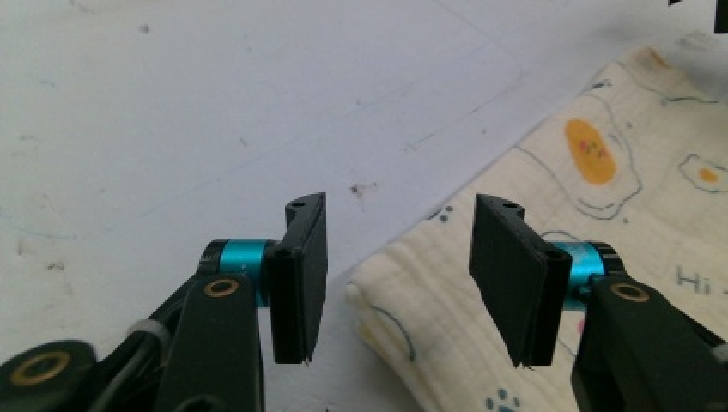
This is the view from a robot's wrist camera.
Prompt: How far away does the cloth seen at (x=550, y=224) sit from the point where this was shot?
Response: roughly 16.7 cm

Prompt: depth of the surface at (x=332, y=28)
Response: roughly 24.3 cm

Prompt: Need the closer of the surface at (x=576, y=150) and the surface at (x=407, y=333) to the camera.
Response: the surface at (x=407, y=333)

